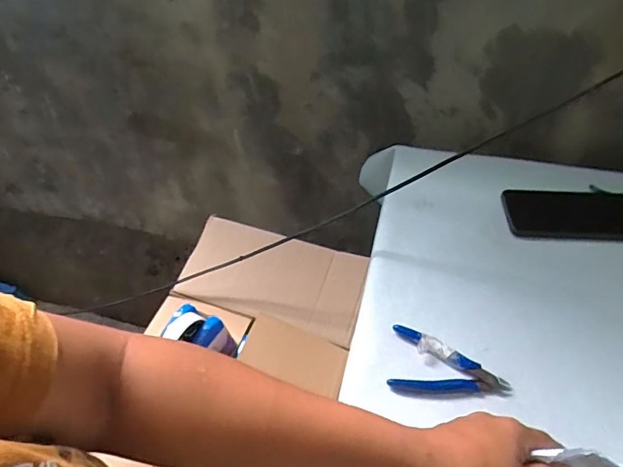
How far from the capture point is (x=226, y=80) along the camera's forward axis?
2.760 ft

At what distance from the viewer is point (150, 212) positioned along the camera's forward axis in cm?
123.7

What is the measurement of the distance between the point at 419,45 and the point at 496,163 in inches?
8.87

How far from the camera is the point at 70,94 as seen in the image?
3.283 feet

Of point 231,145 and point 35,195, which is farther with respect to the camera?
point 35,195

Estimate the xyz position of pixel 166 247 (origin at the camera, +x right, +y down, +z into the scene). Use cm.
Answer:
(-41.5, 4.1, 128.0)

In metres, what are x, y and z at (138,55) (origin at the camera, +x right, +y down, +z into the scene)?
(-0.362, -0.373, 0.935)

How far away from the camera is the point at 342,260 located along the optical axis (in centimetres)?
69.6

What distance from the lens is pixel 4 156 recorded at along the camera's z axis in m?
1.230

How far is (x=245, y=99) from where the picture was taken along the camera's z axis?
2.895ft

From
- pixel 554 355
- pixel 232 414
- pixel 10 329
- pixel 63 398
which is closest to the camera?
pixel 10 329

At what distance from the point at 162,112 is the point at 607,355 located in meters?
0.897

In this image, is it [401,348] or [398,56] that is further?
[398,56]

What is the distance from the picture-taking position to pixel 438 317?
0.523 m

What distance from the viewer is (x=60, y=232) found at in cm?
141.8

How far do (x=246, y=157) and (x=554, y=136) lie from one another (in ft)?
2.045

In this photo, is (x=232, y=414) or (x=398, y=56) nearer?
(x=232, y=414)

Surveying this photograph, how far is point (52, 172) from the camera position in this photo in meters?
1.240

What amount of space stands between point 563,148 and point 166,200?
91.9 centimetres

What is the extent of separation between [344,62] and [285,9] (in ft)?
0.576

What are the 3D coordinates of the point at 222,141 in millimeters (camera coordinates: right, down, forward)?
(-201, -208, 1012)

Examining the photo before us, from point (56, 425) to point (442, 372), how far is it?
14.28 inches

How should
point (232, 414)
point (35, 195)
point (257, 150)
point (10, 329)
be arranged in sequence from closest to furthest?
1. point (10, 329)
2. point (232, 414)
3. point (257, 150)
4. point (35, 195)
